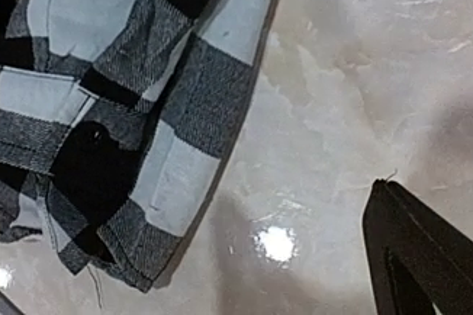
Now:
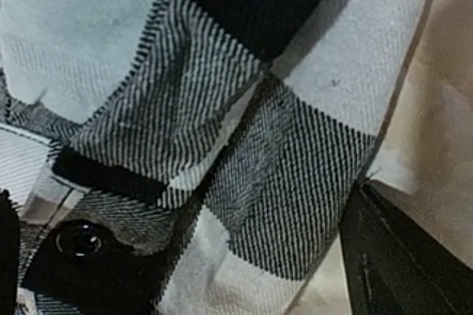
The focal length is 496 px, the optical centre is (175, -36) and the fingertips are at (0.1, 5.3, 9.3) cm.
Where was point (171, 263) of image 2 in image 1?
[141, 157]
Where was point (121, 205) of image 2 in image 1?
[115, 108]
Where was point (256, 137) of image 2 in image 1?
[188, 70]
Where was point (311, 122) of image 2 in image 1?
[215, 55]
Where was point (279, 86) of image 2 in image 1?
[199, 40]
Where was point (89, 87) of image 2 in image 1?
[101, 40]
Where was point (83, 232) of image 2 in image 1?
[91, 130]
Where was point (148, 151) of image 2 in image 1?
[132, 71]
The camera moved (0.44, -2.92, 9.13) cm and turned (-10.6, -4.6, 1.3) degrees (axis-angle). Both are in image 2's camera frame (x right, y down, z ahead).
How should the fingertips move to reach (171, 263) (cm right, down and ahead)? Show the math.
Match in image 1: (141, 157)
Lens distortion: too large to triangulate
Depth ≈ 10.5 cm
Right of the camera ≈ -0.1 cm
Down from the camera ≈ 7.2 cm
Offset = (right, down, depth) - fingertips = (-0.1, 7.2, 10.5) - (0.1, 5.3, 9.3) = (-0.2, 1.9, 1.2) cm
Between the fingers? no
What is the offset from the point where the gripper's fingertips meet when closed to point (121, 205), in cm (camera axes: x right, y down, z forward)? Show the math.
Match in image 1: (115, 108)
Lens distortion: significant, but it mostly cancels in the depth
Corrected for the turn = (115, 108) rotated by (10.6, 4.6, -1.3) degrees = (159, 13)
Shift in y = 13 - 205 = -192 px
Pixels from centre = 13 - (-36) = 49 px
Depth = (focal length · move down - pixels from centre · move ahead) / shift = (496 · (-2.92) - 49 · 9.13) / (-192) = (-1448.32 - 447.37) / (-192) = -1895.69 / (-192) = 9.9 cm
Right of the camera ≈ -1.2 cm
Down from the camera ≈ 5.2 cm
Offset = (right, down, depth) - fingertips = (-1.2, 5.2, 9.9) - (0.1, 5.3, 9.3) = (-1.3, -0.1, 0.6) cm
Between the fingers? maybe
